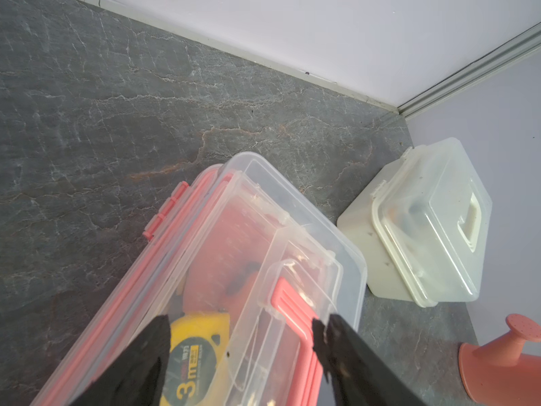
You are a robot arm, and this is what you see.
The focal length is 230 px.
1. What is the lateral distance, with direction, from the gripper tips to the lid seen at <432, 207>, in inches? Tell me briefly.
8.8 inches right.
2. The lid seen at <432, 207>: still ahead of the fingertips after they advance 5 inches in the direction they face?
Yep
